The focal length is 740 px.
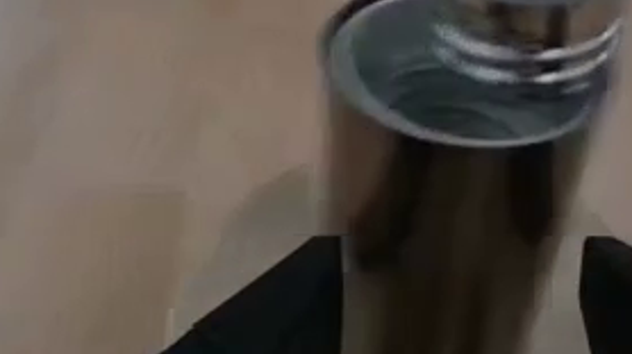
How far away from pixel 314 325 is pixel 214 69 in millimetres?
153

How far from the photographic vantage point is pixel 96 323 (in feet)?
0.527

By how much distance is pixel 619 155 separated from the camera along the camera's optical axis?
198 mm

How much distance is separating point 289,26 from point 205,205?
0.084 metres

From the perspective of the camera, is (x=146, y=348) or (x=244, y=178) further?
(x=244, y=178)

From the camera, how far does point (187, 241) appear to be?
0.177 meters

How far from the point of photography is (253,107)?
0.213 meters

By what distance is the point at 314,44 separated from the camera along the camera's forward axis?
0.776 ft

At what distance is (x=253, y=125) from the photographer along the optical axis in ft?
0.679

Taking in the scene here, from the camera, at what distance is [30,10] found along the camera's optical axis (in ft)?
0.818

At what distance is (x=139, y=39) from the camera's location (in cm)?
23.7

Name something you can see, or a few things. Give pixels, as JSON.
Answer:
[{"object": "metal socket post", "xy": [444, 293]}]

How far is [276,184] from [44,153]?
0.201 feet

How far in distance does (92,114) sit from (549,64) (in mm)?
154

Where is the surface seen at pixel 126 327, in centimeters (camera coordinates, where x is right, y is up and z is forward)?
(-3.9, -3.1, 15.9)

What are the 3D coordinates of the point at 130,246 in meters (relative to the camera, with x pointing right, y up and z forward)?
(-0.042, -0.016, 0.176)

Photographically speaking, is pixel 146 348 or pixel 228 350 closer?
pixel 228 350
